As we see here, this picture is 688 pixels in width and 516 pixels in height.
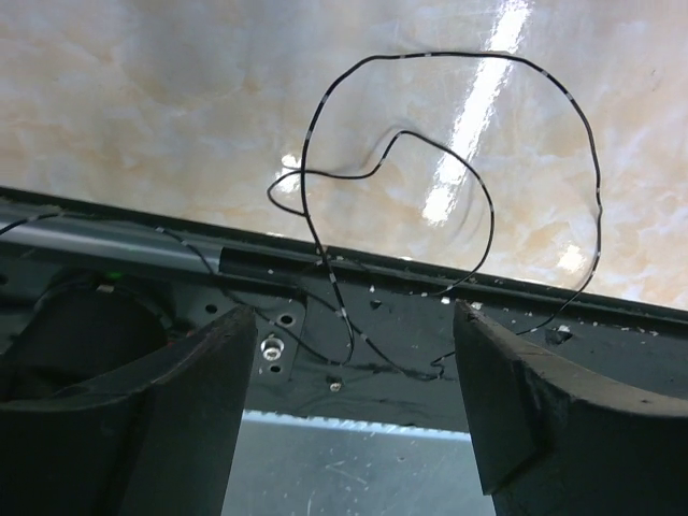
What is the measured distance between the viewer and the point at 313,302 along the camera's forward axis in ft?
0.773

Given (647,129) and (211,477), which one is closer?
(211,477)

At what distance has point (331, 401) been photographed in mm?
278

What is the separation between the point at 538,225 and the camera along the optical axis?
0.720ft

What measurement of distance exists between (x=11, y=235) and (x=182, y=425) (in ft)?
0.567

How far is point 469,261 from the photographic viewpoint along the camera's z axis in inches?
9.05

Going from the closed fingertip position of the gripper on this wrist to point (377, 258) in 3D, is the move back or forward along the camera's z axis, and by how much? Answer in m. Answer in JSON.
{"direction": "forward", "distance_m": 0.076}

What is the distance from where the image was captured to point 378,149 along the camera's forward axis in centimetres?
19.0

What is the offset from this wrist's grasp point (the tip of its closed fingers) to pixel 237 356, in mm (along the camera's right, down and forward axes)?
(-34, 10, -25)

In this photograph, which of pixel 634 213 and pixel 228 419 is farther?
pixel 634 213

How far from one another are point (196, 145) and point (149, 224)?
0.050 m

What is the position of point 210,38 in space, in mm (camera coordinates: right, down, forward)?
(-53, -85, 160)

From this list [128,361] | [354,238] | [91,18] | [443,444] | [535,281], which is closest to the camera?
[91,18]

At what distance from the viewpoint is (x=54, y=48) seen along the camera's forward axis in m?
0.158

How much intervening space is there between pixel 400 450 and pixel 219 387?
255mm

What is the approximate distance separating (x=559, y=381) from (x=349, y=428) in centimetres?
24.6

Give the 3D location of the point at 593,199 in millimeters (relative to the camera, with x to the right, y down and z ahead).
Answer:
(125, -30, 213)

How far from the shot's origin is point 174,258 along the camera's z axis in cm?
21.3

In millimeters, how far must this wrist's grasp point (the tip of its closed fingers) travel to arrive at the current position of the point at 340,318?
95

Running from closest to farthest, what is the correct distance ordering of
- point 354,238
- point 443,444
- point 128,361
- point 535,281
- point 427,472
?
1. point 128,361
2. point 354,238
3. point 535,281
4. point 443,444
5. point 427,472

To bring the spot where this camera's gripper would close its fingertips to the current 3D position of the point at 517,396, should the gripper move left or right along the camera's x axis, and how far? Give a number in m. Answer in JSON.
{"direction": "right", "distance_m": 0.034}

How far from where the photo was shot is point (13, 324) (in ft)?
0.713

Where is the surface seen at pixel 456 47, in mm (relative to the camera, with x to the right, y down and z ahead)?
(43, -85, 168)

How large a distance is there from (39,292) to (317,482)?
24.9 centimetres

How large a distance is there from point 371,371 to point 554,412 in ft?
0.658

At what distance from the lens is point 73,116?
0.566 ft

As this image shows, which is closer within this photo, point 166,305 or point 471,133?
point 471,133
